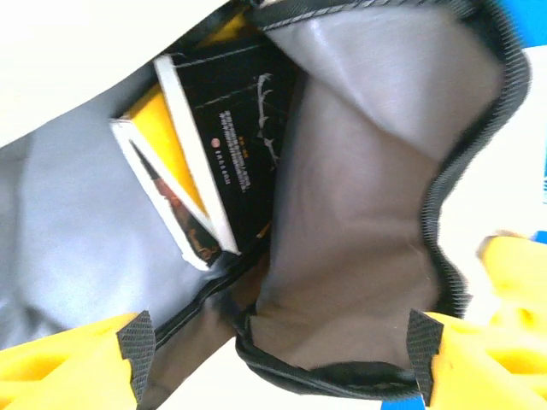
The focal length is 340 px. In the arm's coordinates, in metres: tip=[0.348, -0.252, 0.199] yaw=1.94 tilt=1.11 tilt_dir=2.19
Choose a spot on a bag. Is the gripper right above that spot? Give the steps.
Bag: pixel (411, 83)
Where the gripper would land: left of the picture
Error right in the picture ≈ 0.102 m
Error up in the picture ≈ 0.074 m
Picture right, in the arm's axes = (cos(yaw), sin(yaw)) = (cos(1.94), sin(1.94)) = (-0.361, 0.933)
Picture up, in the arm's axes = (-sin(yaw), cos(yaw)) = (-0.933, -0.361)
Move = error right · picture right + error up · picture up = 0.102 · (-0.361, 0.933) + 0.074 · (-0.933, -0.361) = (-0.106, 0.068) m
Target = tip + move = (0.348, -0.252) + (-0.106, 0.068) = (0.242, -0.184) m
Distance to move = √((-0.106)² + 0.068²) = 0.126 m
Lined up (within 0.02 m)? 0.126 ≥ 0.02, so no
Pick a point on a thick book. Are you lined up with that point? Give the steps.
Thick book: pixel (145, 134)
Where the gripper would land: left of the picture
Error right in the picture ≈ 0.083 m
Error up in the picture ≈ 0.053 m
Picture right, in the arm's axes = (cos(yaw), sin(yaw)) = (cos(1.94), sin(1.94)) = (-0.361, 0.933)
Picture up, in the arm's axes = (-sin(yaw), cos(yaw)) = (-0.933, -0.361)
Move = error right · picture right + error up · picture up = 0.083 · (-0.361, 0.933) + 0.053 · (-0.933, -0.361) = (-0.079, 0.058) m
Target = tip + move = (0.348, -0.252) + (-0.079, 0.058) = (0.269, -0.194) m
Distance to move = √((-0.079)² + 0.058²) = 0.098 m
Lined up (within 0.02 m)? 0.098 ≥ 0.02, so no
